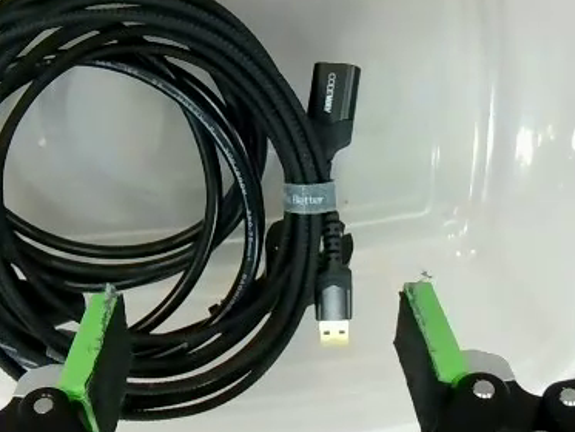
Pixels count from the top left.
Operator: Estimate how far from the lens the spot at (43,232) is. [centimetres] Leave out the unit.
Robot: 24.0
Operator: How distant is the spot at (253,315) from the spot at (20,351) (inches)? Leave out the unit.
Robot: 3.7
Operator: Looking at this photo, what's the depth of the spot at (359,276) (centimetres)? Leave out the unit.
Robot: 27.0
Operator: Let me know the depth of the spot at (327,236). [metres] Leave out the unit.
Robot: 0.205
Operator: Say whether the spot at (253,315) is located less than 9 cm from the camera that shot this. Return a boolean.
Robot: false
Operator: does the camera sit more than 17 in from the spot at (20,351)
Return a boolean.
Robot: false
